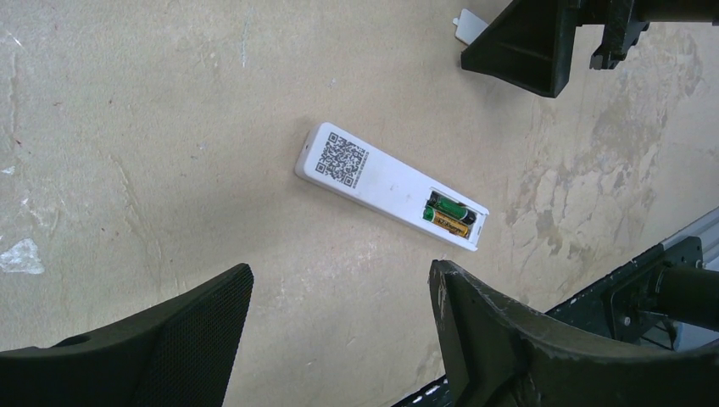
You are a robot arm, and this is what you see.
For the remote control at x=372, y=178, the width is 36 millimetres.
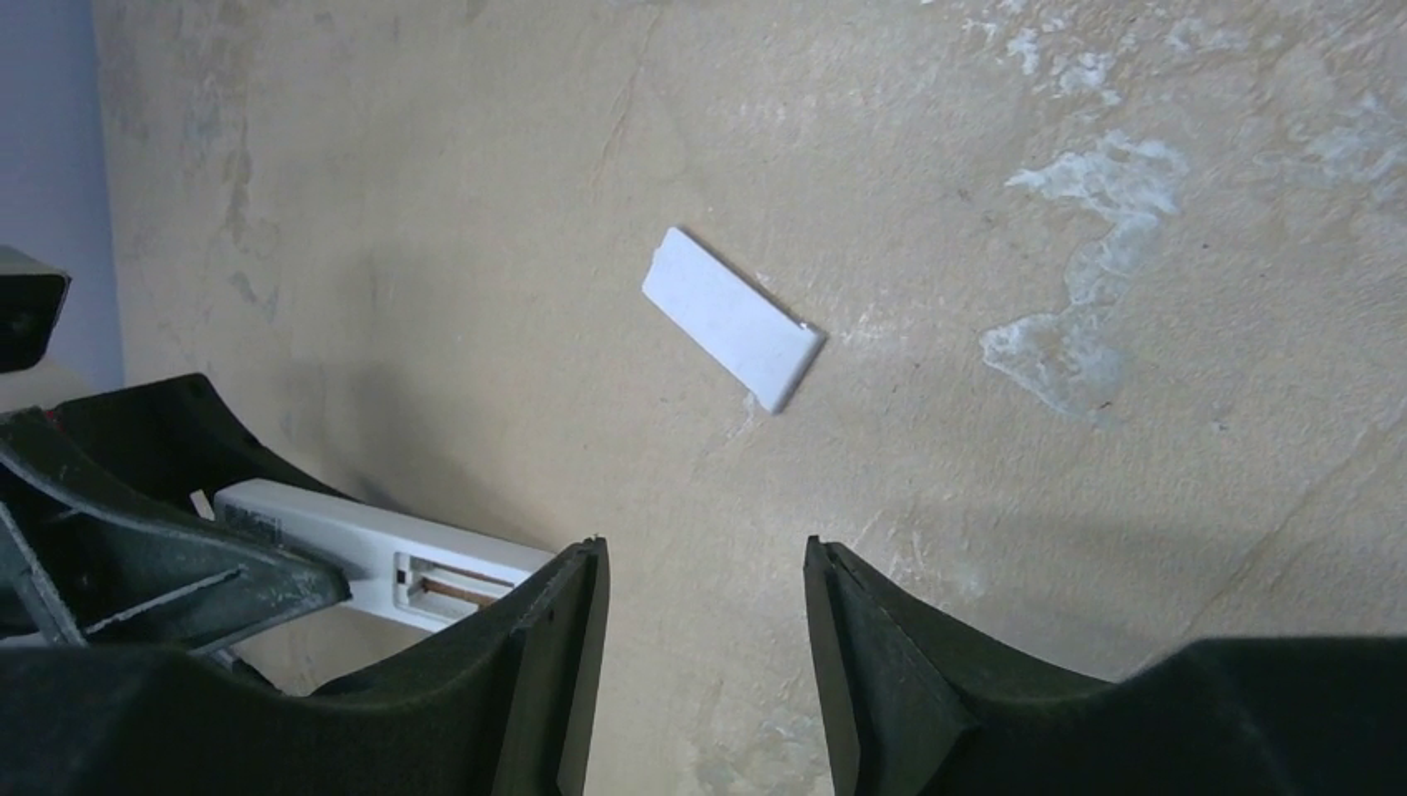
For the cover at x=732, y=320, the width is 24 millimetres.
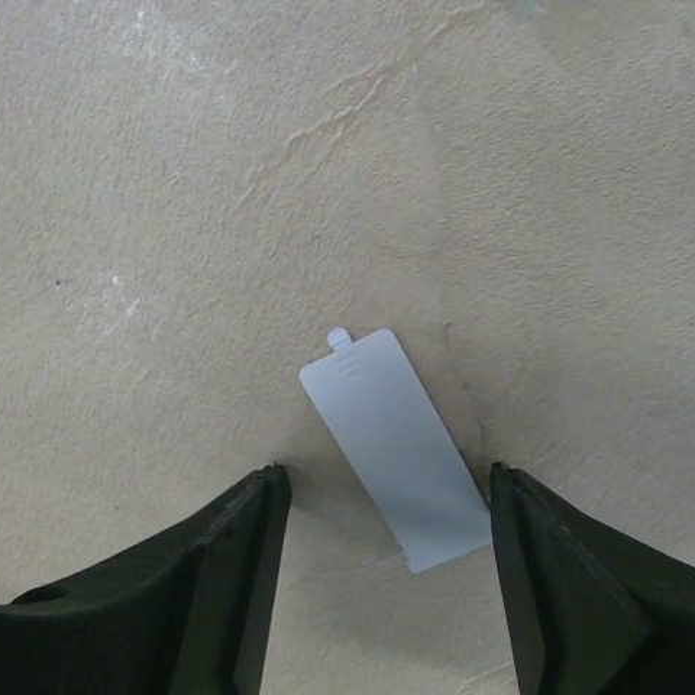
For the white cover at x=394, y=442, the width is 25 millimetres.
